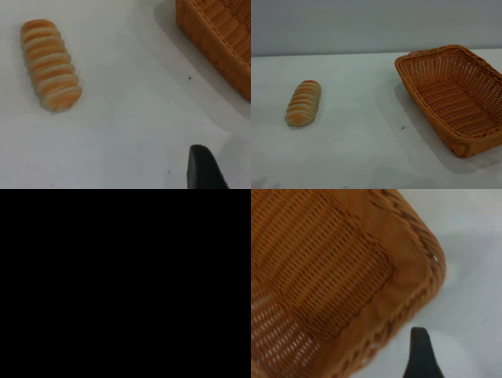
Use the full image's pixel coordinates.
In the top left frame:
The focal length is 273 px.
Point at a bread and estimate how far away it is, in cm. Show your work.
Pixel: (51, 64)
Edge pixels: (33, 19), (65, 109)
Span in the image = √((65 - 33)² + (109 - 19)²) = 96 px
Actual span ≈ 14.7 cm
Distance from the camera = focal length × actual span / span in the image = 273 × 14.7 / 96 = 41.8 cm
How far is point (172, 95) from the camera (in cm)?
48.7
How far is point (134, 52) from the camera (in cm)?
49.6
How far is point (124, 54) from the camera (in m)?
0.489
